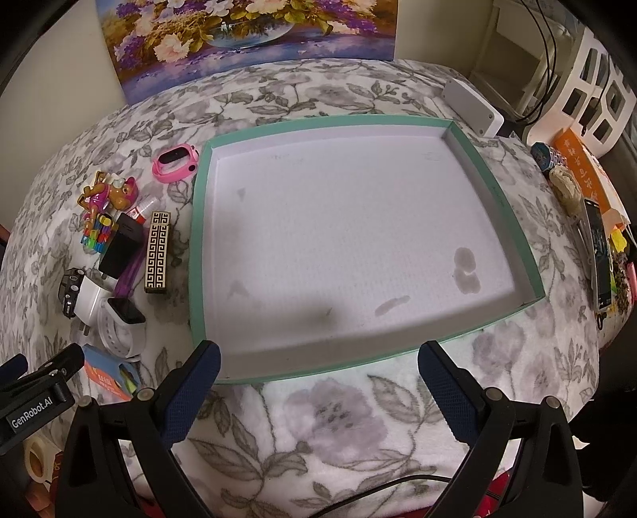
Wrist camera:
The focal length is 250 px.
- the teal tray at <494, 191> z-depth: 19.8 centimeters.
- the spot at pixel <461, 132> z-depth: 21.8 centimeters.
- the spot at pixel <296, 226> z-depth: 20.3 centimeters.
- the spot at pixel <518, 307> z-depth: 17.4 centimeters.
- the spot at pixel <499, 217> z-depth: 19.8 centimeters.
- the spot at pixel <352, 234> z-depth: 19.9 centimeters.
